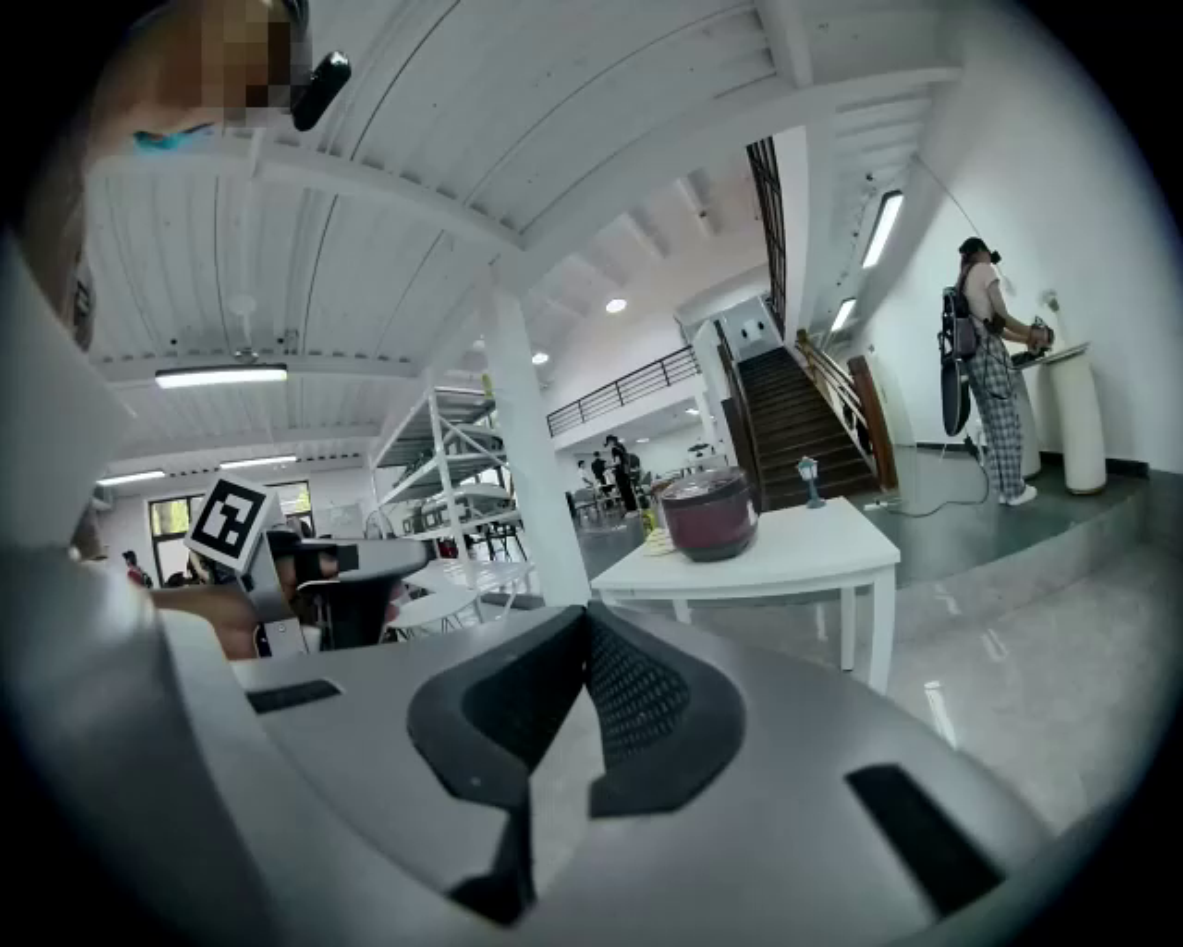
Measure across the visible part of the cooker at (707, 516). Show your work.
Real span ≈ 22.8 cm
Edges: (668, 526), (749, 506)
Apparent span = √((749 − 668)² + (526 − 506)²) = 83 px
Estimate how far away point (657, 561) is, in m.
0.908
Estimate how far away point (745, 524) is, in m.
0.693
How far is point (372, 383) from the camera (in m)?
2.856
